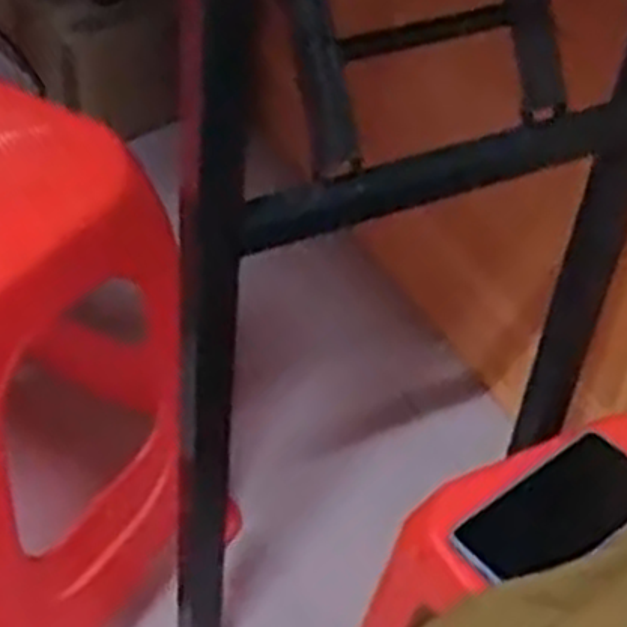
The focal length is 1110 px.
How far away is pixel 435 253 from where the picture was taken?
1169 millimetres

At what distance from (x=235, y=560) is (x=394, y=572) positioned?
0.264 metres

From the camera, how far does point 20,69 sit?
1.535 metres

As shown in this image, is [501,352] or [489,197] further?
[501,352]

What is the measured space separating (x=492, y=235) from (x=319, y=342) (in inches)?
8.75

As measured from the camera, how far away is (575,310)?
0.950 meters

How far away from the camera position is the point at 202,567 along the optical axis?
95.7 cm

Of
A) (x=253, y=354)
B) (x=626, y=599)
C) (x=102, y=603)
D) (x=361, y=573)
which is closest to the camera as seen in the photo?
(x=626, y=599)

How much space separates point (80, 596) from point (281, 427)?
0.415 meters

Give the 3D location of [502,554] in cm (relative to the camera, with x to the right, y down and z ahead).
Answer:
(13.3, 16.9, 80.7)

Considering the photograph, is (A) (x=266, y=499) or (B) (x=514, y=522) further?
(A) (x=266, y=499)

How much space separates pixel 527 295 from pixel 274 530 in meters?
0.360

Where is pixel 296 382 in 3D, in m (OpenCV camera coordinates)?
(-0.019, 0.076, 1.241)

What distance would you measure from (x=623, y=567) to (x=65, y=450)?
28.54 inches

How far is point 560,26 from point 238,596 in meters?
0.607

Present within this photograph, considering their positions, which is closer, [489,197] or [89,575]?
[89,575]

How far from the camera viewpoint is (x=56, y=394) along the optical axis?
1208 millimetres

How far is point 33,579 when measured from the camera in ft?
2.773

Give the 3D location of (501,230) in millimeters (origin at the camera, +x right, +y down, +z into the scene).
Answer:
(192, -85, 1144)

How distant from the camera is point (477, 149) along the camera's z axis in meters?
0.766

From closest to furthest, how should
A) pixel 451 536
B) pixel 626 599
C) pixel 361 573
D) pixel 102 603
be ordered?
pixel 626 599 < pixel 451 536 < pixel 102 603 < pixel 361 573

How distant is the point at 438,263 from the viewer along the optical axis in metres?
1.179

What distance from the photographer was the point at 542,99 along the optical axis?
787 mm
